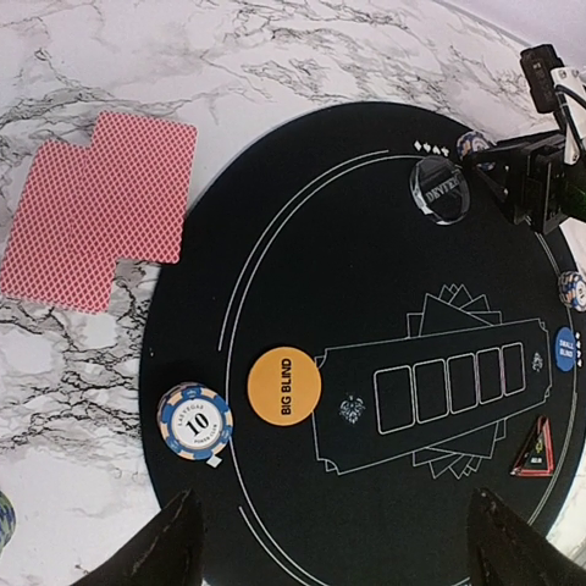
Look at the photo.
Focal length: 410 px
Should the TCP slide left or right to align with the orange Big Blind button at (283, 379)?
Should be left.

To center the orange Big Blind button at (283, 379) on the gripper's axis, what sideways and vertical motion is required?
The gripper should go 3.1 cm to the left and 6.0 cm down.

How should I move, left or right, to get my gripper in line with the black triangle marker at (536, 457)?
I'm going with right.

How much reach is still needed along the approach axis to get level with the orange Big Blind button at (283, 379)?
The orange Big Blind button at (283, 379): 14.5 cm.

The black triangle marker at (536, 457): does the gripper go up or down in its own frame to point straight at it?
For pointing at the black triangle marker at (536, 457), the required vertical shift in the gripper frame is down.

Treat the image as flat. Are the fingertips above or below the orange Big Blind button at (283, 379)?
The fingertips appear below the orange Big Blind button at (283, 379) in the image.

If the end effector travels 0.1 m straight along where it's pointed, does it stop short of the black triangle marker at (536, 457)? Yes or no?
Yes

